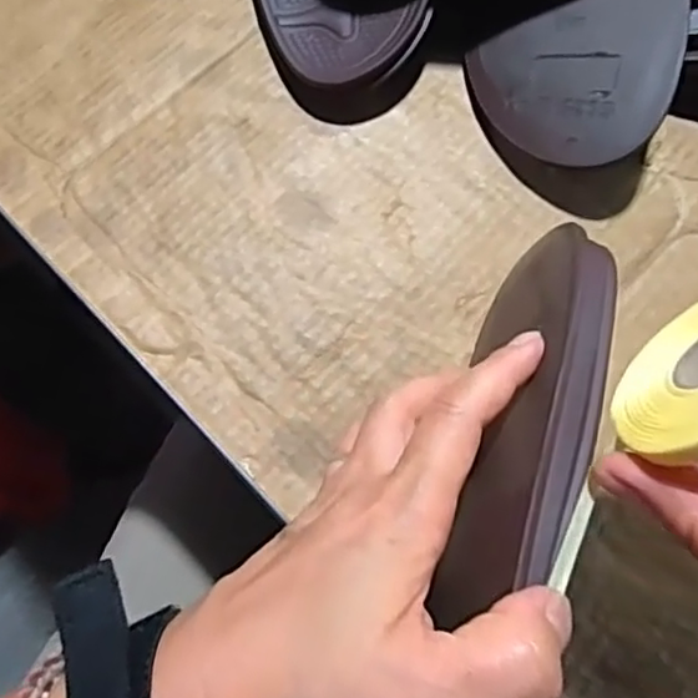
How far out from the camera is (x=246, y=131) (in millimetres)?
375

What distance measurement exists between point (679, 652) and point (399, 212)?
0.212 m

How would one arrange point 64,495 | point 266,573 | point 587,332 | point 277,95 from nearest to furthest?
point 266,573, point 587,332, point 277,95, point 64,495

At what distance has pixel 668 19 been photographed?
34.2 centimetres

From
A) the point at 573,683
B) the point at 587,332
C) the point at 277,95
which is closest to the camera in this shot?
the point at 587,332

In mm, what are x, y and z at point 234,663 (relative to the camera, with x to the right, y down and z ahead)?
(-34, 83, 214)

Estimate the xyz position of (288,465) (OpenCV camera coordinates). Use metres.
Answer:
(-0.030, 0.047, 0.331)

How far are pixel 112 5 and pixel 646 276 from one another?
328 mm

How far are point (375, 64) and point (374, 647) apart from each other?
274mm

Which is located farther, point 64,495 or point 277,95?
point 64,495

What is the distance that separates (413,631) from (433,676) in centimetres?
1.2

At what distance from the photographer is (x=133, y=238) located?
0.356 m

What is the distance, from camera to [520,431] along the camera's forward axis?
0.273 meters

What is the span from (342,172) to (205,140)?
0.077m

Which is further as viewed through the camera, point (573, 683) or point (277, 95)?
point (277, 95)

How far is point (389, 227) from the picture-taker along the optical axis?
1.189 feet

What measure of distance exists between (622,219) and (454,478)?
0.201m

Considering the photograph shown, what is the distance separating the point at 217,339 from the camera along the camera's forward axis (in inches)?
13.52

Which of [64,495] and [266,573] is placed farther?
[64,495]

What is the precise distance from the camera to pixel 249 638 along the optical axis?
0.713ft

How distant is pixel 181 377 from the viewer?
0.337 m

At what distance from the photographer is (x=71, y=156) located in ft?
1.197

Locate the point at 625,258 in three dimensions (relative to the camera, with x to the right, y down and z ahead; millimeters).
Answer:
(131, -49, 376)
